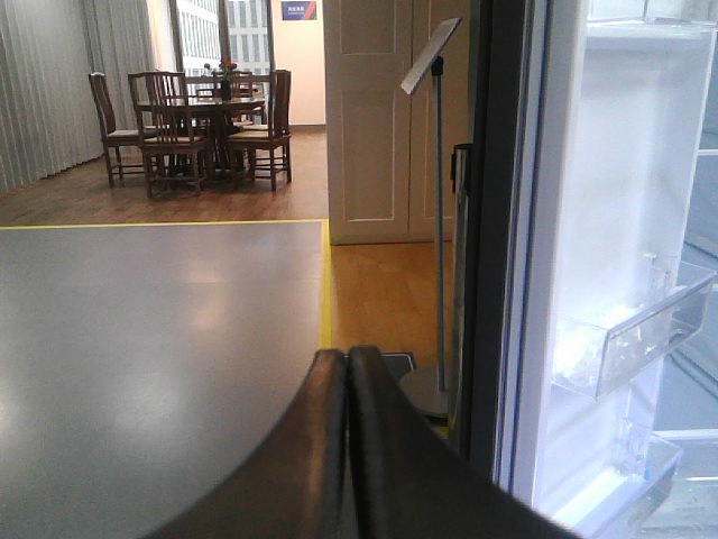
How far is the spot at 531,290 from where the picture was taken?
Approx. 59.4 centimeters
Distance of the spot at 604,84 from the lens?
Approx. 59.6 centimeters
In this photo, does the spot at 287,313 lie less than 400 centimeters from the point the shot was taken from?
Yes
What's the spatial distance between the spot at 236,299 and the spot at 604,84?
Approx. 224.6 centimeters
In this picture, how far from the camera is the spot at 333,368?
Approx. 10.5 centimeters
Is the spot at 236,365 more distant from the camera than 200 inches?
No
